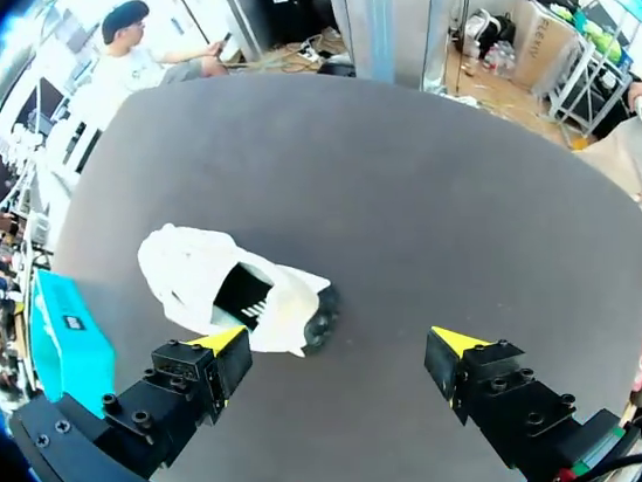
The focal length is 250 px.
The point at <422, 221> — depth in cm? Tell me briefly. 28.0cm or so.
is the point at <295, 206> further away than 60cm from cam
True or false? false
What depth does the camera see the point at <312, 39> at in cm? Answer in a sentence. I'd say 153.4cm.
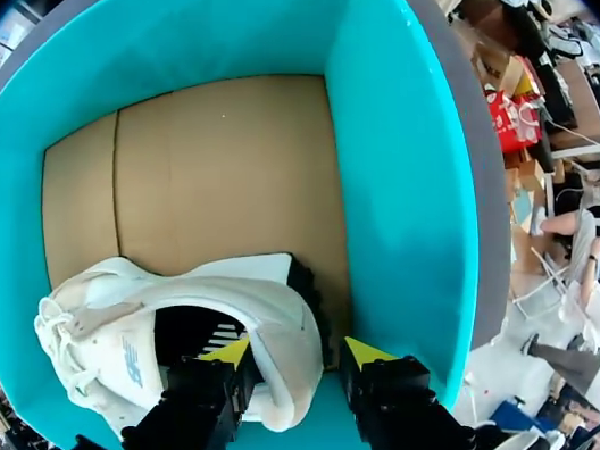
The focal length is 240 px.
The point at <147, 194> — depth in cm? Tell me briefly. 18.3cm or so.
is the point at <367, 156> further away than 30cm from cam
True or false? false
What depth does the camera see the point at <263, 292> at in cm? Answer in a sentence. I'd say 11.9cm.
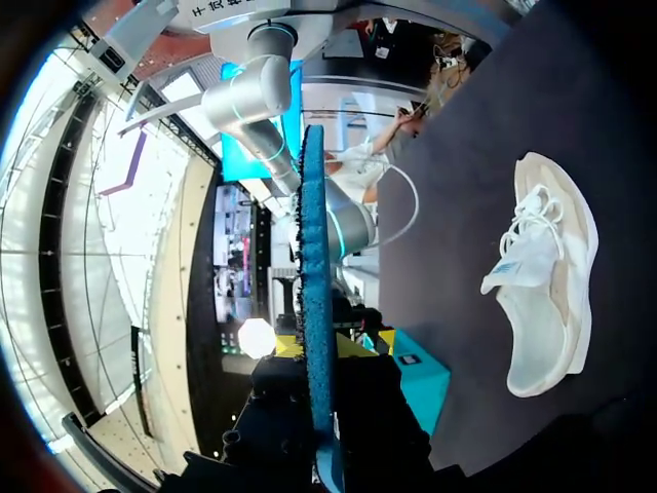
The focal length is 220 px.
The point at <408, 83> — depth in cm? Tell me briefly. 133.2cm or so.
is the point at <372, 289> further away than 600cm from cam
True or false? false
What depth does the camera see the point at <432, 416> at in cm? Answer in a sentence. I'd say 38.5cm.
